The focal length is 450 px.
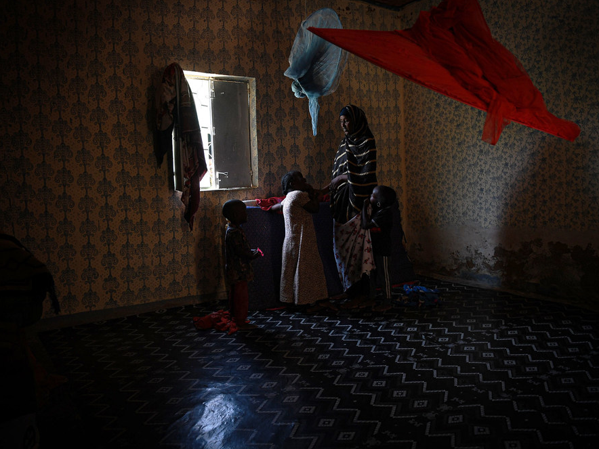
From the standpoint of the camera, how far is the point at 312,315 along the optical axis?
14.3ft

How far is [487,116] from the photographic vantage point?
3177 millimetres

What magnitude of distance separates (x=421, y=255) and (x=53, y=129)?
4.51 metres

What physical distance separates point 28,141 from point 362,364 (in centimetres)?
341

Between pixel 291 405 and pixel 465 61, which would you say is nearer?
pixel 291 405

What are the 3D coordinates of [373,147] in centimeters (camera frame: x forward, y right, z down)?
(439, 72, -74)

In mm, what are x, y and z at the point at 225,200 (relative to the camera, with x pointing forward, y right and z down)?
(4988, -809, -269)

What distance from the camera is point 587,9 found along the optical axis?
4.08 meters

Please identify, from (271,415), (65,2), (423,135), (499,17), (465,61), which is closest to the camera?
(271,415)

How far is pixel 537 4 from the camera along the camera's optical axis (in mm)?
4484

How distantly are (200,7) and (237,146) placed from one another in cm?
150

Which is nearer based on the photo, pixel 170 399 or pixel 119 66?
pixel 170 399

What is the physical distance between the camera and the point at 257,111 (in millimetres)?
5165

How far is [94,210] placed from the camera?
4.32 metres

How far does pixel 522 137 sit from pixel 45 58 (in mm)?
4679

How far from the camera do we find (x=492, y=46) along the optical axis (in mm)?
3366

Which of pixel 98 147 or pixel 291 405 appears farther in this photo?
pixel 98 147

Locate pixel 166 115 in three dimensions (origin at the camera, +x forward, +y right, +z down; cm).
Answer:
(440, -129, -106)

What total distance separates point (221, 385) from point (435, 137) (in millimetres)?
4218

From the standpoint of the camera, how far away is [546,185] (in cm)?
456

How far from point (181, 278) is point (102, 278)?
2.53 feet

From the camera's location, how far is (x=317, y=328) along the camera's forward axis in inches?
156

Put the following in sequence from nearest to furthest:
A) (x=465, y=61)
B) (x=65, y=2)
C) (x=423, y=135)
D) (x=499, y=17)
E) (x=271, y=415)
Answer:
(x=271, y=415) < (x=465, y=61) < (x=65, y=2) < (x=499, y=17) < (x=423, y=135)
